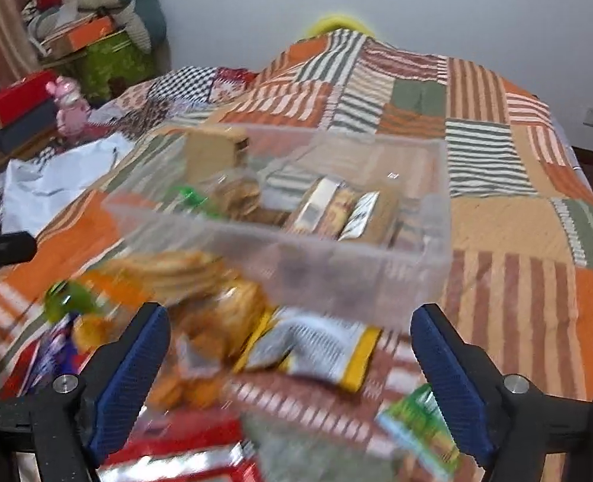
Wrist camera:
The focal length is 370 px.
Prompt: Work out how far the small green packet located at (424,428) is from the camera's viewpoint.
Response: 17.5 cm

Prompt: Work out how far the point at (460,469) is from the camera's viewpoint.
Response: 15.9 cm

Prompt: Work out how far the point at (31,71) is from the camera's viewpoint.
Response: 130.8 cm

